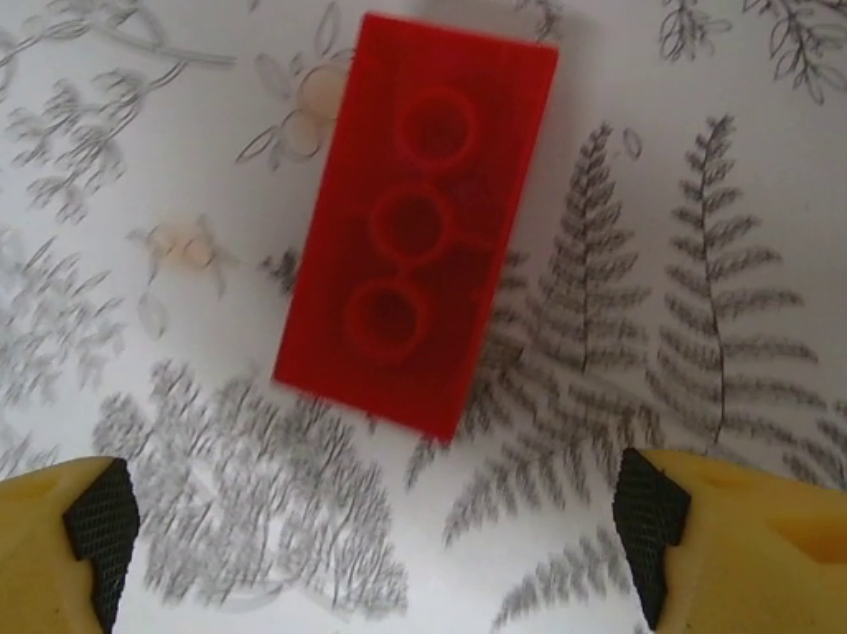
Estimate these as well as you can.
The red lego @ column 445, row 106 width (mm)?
31 mm
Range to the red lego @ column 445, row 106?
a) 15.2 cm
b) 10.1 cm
b) 10.1 cm
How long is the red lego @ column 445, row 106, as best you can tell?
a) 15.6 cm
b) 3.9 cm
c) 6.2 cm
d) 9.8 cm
c) 6.2 cm
